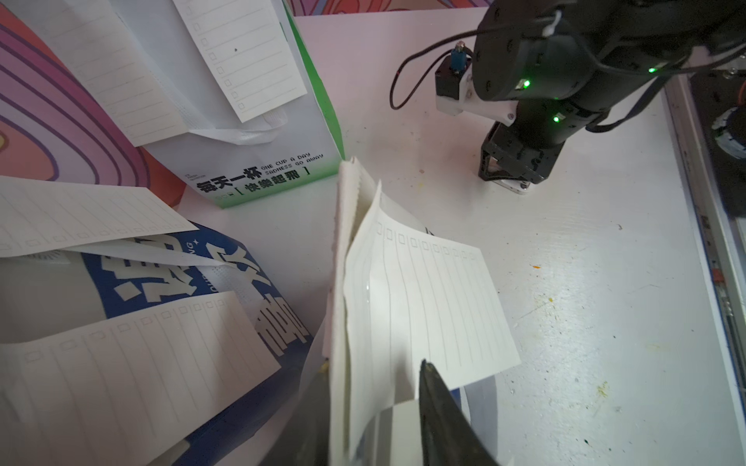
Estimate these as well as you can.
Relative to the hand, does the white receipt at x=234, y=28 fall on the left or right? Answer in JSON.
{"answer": "left"}
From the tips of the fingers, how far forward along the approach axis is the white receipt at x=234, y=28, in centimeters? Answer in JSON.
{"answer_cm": 20.3}
